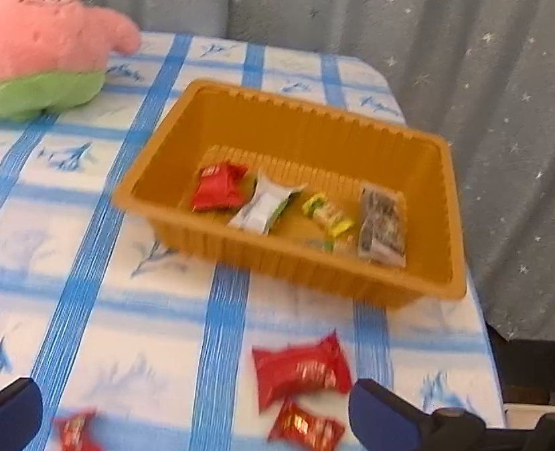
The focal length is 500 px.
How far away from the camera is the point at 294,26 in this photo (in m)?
0.844

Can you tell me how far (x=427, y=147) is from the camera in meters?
0.497

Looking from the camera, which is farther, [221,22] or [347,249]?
[221,22]

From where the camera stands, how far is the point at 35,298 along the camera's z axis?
13.92 inches

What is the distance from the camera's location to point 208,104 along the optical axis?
1.661ft

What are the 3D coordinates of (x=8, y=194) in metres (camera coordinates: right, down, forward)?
(-0.257, -0.034, 0.431)

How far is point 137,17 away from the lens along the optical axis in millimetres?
788

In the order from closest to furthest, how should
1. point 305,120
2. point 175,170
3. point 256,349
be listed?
point 256,349 → point 175,170 → point 305,120

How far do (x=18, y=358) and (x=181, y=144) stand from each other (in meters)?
0.243

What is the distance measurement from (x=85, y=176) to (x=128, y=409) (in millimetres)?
255

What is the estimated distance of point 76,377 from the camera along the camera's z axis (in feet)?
1.028

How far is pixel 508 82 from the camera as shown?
91.1cm

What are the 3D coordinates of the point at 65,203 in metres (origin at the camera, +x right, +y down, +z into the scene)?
(-0.197, -0.022, 0.437)

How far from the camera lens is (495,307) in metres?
1.369

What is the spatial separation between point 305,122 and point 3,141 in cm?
33.1

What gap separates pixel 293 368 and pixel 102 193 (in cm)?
25.5

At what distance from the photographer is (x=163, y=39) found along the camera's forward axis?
2.474 ft

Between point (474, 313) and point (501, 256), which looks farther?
point (501, 256)

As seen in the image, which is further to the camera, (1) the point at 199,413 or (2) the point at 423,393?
(2) the point at 423,393

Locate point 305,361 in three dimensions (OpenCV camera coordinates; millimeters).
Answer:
(20, 90, 324)

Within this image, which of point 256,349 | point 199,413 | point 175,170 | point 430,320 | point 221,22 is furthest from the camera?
point 221,22

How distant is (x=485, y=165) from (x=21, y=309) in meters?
0.977

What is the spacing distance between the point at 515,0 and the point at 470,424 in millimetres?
930
